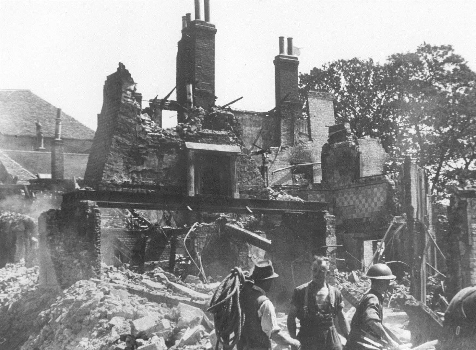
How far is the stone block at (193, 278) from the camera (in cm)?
1496.9
